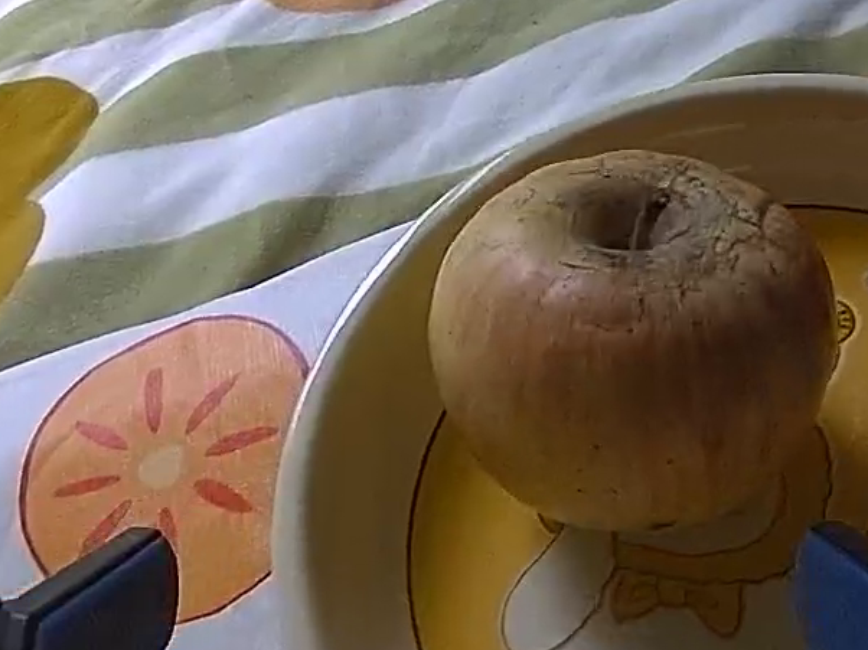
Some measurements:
[request] Based on the photo, is the large brownish apple narrow enough to grip with fingers that open to 0.2 metres?
[reply] Yes.
[request] Centring the large brownish apple horizontally in the frame: does it need to travel right or left?
[reply] Left.
